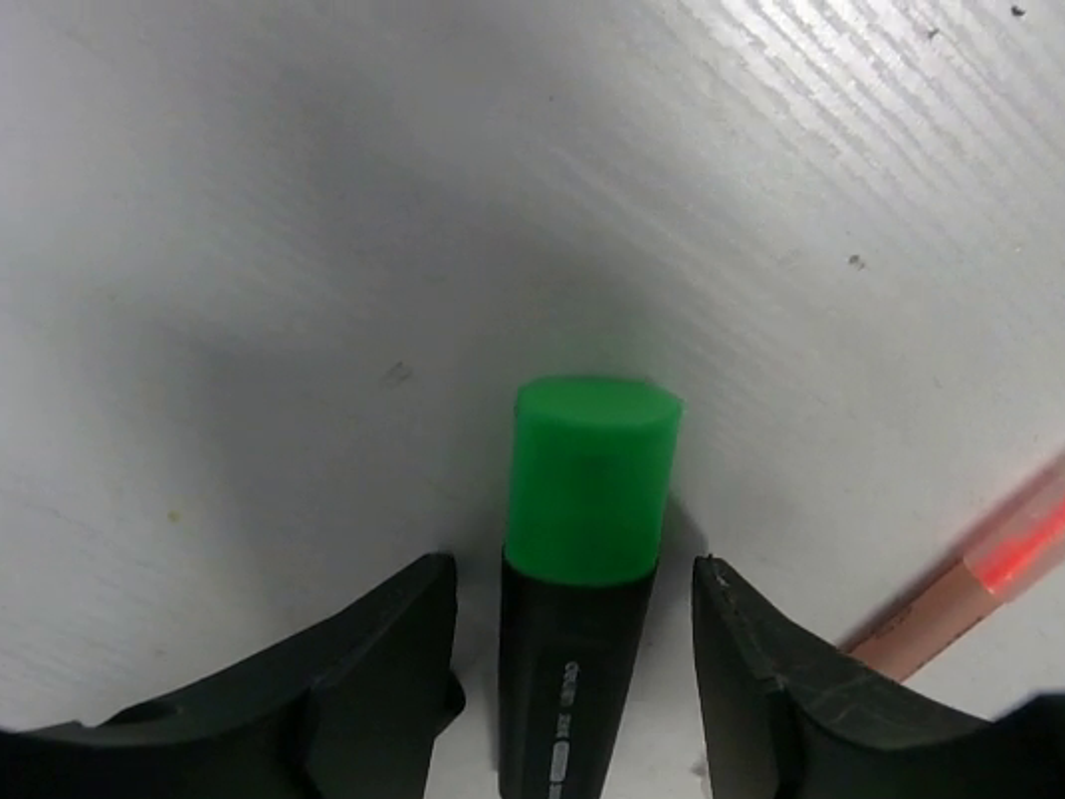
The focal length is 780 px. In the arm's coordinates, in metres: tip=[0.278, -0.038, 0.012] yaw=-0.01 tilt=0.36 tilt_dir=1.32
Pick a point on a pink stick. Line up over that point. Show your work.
Pink stick: at (992, 568)
Where the gripper would land: (570, 573)
Offset right in the image ≈ 0.080 m
Offset up in the image ≈ 0.001 m
Image right, in the arm's axes = (cos(yaw), sin(yaw)) = (cos(-0.01), sin(-0.01)) = (1.000, -0.010)
Image up, in the arm's axes = (-sin(yaw), cos(yaw)) = (0.010, 1.000)
Move = offset right · image right + offset up · image up = 0.080 · (1.000, -0.010) + 0.001 · (0.010, 1.000) = (0.080, 0.000) m
New position = tip + move = (0.278, -0.038) + (0.080, 0.000) = (0.358, -0.038) m
Distance to move = √(0.080² + 0.000²) = 0.080 m
Lined up already (within 0.02 m)? 0.080 ≥ 0.02, so no
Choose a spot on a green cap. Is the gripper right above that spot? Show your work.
Green cap: at (592, 483)
Where the gripper would land: (570, 573)
Offset right in the image ≈ 0.003 m
Offset up in the image ≈ 0.028 m
Image right, in the arm's axes = (cos(yaw), sin(yaw)) = (cos(-0.01), sin(-0.01)) = (1.000, -0.010)
Image up, in the arm's axes = (-sin(yaw), cos(yaw)) = (0.010, 1.000)
Move = offset right · image right + offset up · image up = 0.003 · (1.000, -0.010) + 0.028 · (0.010, 1.000) = (0.003, 0.028) m
New position = tip + move = (0.278, -0.038) + (0.003, 0.028) = (0.281, -0.010) m
Distance to move = √(0.003² + 0.028²) = 0.028 m
Lined up (within 0.02 m)? 0.028 ≥ 0.02, so no
